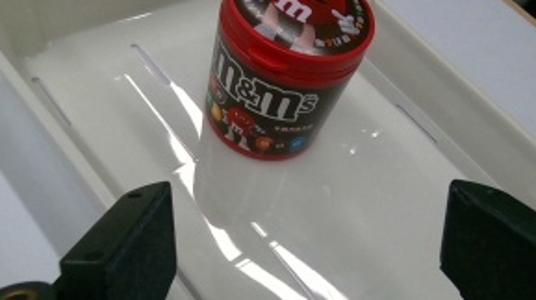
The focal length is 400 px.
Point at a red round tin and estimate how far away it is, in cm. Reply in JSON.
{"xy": [295, 28], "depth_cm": 15.4}
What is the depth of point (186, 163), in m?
0.202
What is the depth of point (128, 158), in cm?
19.6
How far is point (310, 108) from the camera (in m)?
0.178
